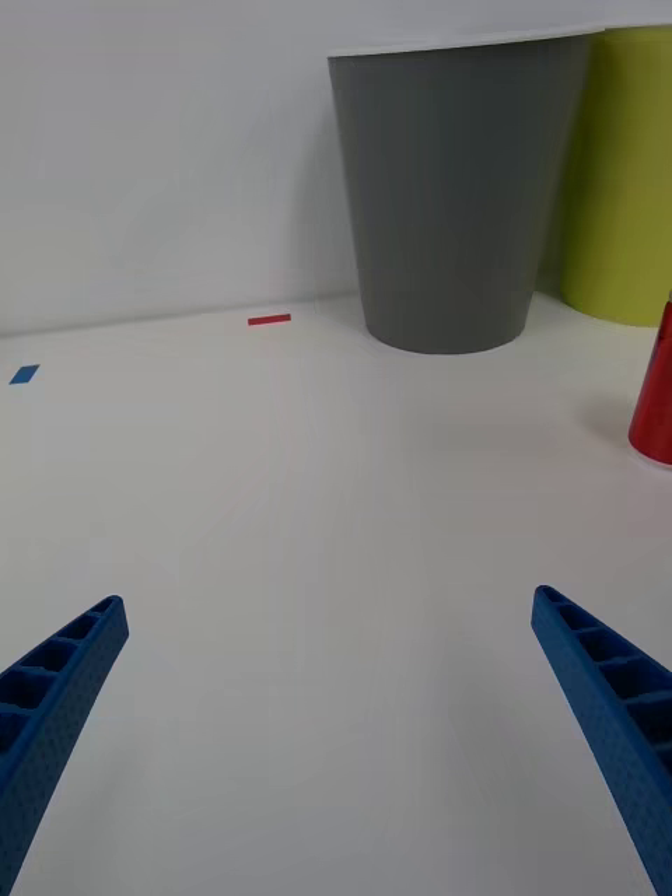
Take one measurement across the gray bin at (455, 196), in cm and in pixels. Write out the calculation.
Real size ≈ 22.8 cm
Opposite edges: (458, 47), (484, 350)
Apparent size = √((484 − 458)² + (350 − 47)²) = 304 px
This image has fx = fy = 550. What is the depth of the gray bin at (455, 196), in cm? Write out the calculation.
Distance = focal length × real size ÷ apparent size = 550 × 22.8 ÷ 304 = 41.2 cm
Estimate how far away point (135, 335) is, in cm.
57.5
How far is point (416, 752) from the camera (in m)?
0.217
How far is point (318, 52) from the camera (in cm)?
49.0
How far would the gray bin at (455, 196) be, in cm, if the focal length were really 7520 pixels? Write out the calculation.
Distance = focal length × real size ÷ apparent size = 7520 × 22.8 ÷ 304 = 564.0 cm
